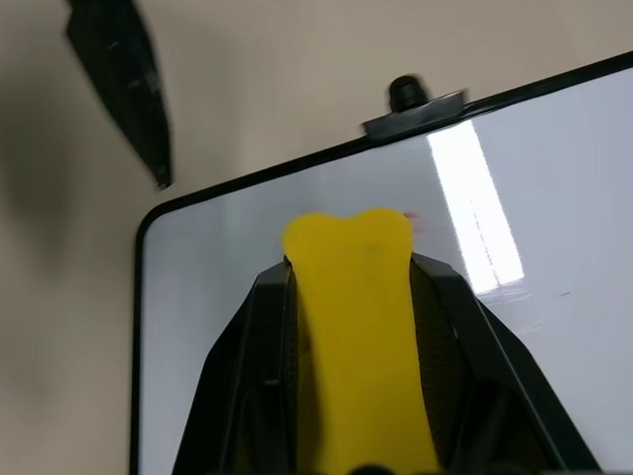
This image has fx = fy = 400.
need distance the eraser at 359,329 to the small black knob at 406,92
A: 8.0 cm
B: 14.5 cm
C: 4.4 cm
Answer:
A
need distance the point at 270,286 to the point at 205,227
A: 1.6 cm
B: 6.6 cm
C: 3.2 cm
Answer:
B
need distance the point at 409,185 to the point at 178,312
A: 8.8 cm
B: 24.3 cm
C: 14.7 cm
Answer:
A
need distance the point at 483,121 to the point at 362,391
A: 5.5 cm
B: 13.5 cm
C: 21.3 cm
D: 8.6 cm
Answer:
D
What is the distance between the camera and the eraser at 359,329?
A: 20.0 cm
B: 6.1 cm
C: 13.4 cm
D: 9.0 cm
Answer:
D
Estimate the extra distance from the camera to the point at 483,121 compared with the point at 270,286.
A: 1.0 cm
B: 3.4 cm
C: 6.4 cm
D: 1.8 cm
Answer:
B
